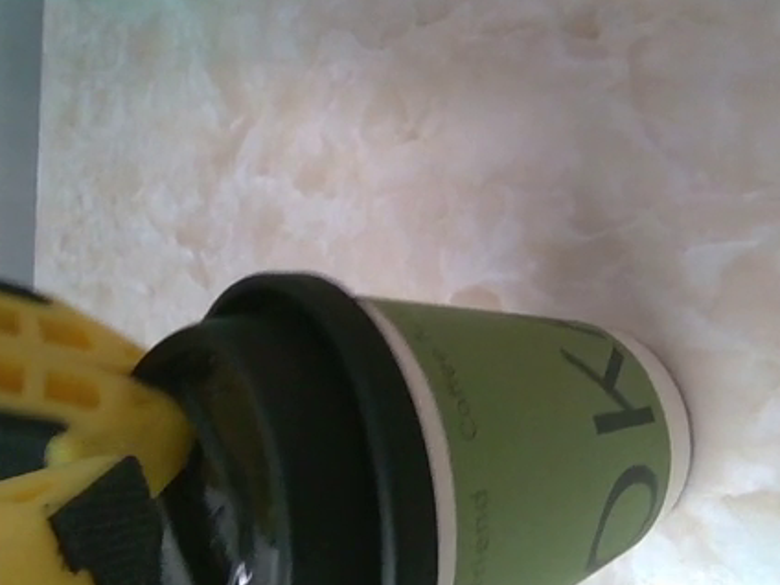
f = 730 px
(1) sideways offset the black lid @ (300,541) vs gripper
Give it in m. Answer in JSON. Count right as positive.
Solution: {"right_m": -0.029}
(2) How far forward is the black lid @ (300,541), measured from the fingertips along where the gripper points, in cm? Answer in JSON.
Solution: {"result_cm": 0.8}
